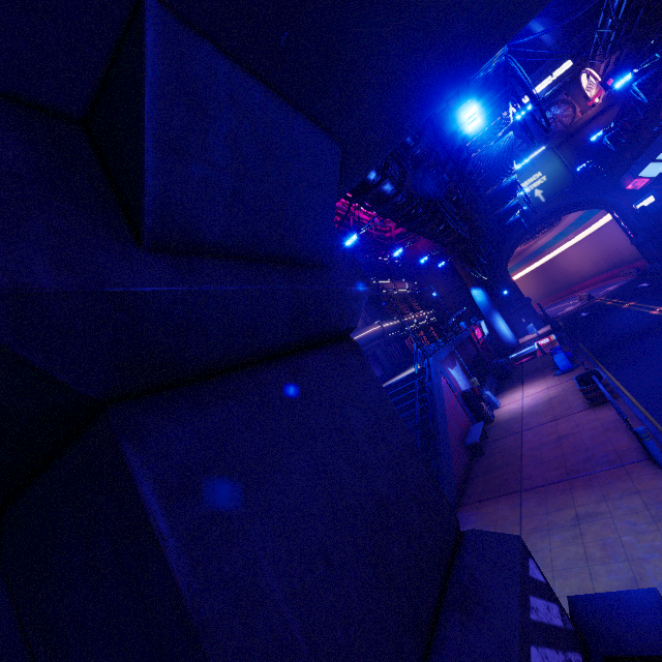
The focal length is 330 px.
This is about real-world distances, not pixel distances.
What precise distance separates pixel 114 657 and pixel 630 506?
10.3 meters

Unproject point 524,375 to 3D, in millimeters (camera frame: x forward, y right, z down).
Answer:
(23516, 13779, 3197)

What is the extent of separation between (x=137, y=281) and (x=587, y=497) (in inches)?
449

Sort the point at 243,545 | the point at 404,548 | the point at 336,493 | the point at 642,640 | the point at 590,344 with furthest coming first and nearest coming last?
the point at 590,344
the point at 642,640
the point at 404,548
the point at 336,493
the point at 243,545

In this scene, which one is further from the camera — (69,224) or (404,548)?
(404,548)

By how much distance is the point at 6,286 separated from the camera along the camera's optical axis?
994 millimetres

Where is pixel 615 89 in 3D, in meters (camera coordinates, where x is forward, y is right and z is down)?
(37.66, 32.42, -27.48)

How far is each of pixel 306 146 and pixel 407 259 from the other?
4710 centimetres

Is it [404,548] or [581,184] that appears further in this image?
[581,184]

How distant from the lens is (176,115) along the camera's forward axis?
145 centimetres

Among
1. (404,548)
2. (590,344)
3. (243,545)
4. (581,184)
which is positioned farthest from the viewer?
(581,184)

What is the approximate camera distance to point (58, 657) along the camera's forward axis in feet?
6.05

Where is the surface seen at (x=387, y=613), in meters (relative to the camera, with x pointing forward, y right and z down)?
(1.73, 0.29, 1.48)

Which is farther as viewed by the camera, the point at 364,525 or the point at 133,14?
the point at 364,525

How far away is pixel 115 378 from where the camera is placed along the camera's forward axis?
50.1 inches

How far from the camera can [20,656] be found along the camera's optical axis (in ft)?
6.88

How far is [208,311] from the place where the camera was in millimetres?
1629

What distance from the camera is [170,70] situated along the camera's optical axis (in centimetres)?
139

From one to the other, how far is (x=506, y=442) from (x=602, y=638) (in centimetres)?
1321

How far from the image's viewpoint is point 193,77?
149 cm

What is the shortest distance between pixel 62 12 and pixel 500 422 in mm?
19764

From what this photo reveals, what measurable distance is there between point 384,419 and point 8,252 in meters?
2.41

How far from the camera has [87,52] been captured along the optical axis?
1.33m
